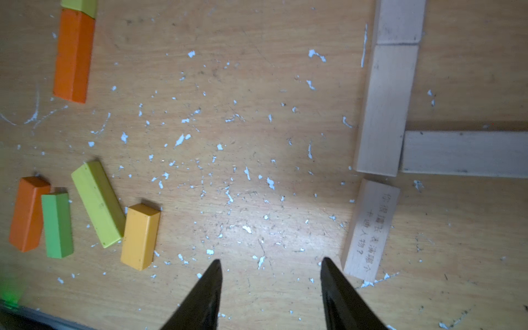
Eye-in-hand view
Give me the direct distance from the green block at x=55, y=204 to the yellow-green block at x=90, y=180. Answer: It comes to 0.067 m.
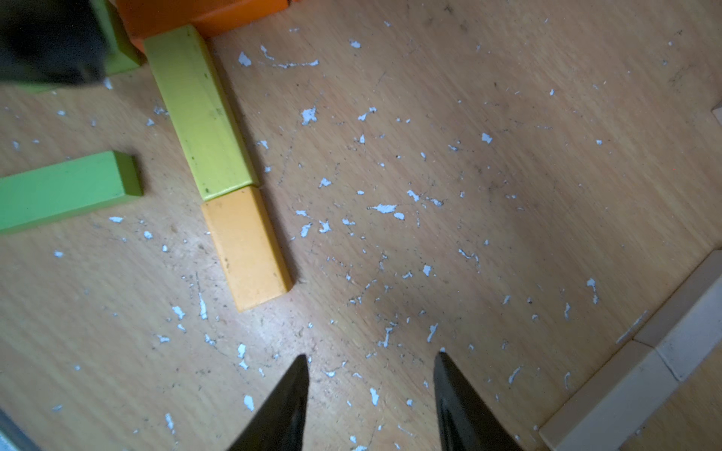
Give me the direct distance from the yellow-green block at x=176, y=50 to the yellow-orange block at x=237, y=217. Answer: It comes to 0.093 m.
